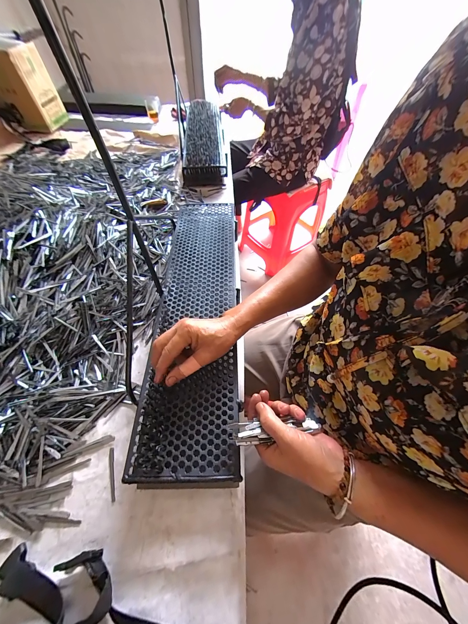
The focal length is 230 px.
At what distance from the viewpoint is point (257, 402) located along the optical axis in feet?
0.98

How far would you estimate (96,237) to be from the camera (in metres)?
0.52

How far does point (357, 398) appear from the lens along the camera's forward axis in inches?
9.94

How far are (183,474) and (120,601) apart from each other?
148 millimetres

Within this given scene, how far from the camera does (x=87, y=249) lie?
1.664 feet

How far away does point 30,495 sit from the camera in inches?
12.53

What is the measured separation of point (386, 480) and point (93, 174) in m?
1.07

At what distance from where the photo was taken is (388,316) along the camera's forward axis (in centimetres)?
23.5

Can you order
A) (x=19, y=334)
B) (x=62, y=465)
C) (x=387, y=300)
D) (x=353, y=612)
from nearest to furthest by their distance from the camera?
(x=387, y=300)
(x=62, y=465)
(x=19, y=334)
(x=353, y=612)

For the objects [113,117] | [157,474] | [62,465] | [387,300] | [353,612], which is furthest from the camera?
[113,117]

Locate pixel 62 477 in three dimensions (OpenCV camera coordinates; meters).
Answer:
(-0.248, 0.240, 0.331)

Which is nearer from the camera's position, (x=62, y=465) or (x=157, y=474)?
(x=157, y=474)

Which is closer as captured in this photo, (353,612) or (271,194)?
(353,612)

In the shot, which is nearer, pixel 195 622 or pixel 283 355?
pixel 195 622

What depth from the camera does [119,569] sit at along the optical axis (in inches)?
10.82

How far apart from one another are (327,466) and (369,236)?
0.25m

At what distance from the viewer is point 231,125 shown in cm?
117.3

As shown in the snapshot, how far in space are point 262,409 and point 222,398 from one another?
6.6 cm

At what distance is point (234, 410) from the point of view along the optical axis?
1.043 feet

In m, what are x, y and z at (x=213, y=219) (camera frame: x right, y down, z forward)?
(-0.051, -0.231, 0.574)

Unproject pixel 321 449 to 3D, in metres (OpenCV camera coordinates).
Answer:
(0.095, 0.149, 0.247)

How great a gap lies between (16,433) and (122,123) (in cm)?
140.2

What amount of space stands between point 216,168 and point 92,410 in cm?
77.7
